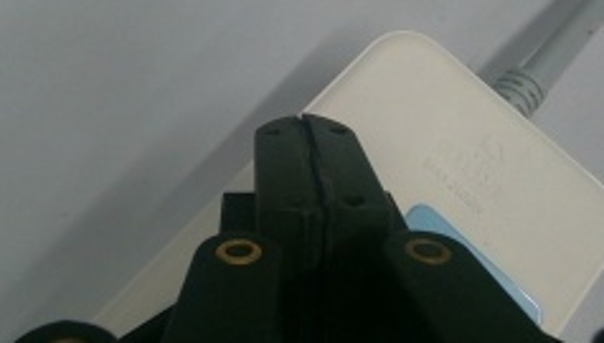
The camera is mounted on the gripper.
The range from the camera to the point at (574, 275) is 12.6 cm.
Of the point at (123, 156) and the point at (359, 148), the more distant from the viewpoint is the point at (123, 156).
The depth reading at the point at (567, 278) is 12.6 cm.
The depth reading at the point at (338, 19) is 16.4 cm.
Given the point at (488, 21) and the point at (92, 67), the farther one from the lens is the point at (488, 21).
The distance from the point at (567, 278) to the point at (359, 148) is 6.2 cm.
